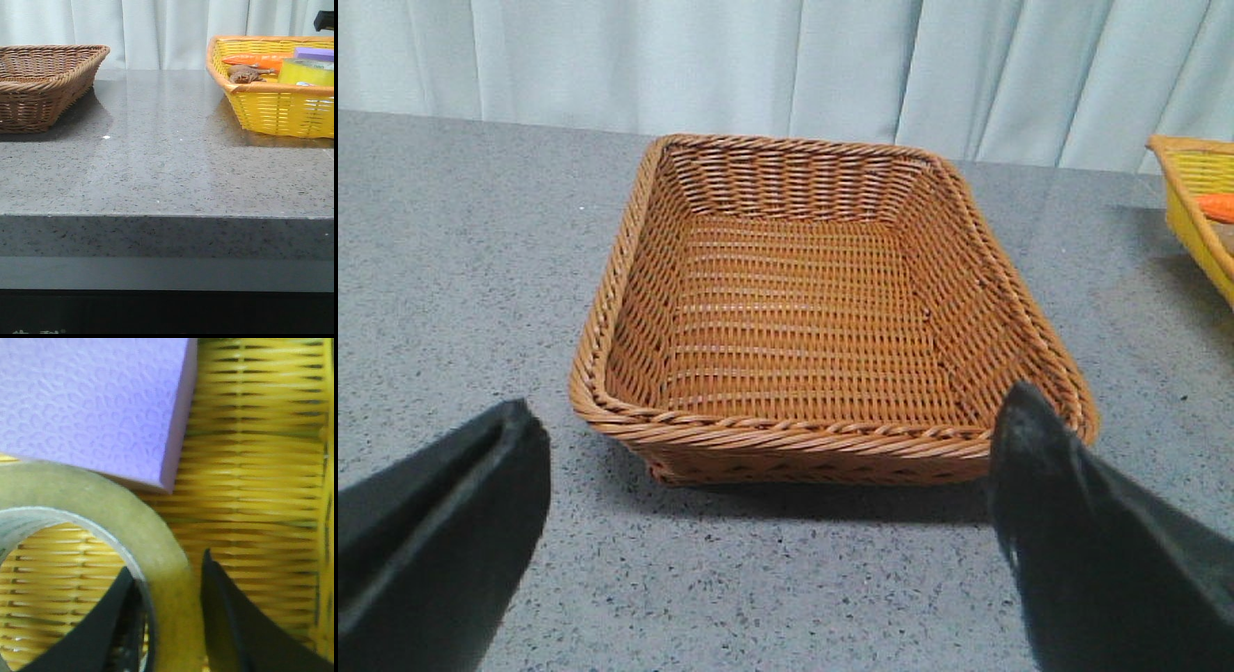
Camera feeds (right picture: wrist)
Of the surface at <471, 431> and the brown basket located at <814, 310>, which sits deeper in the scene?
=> the brown basket located at <814, 310>
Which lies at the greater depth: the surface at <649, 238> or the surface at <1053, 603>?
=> the surface at <649, 238>
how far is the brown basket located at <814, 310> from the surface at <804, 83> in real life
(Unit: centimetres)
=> 32.9 cm
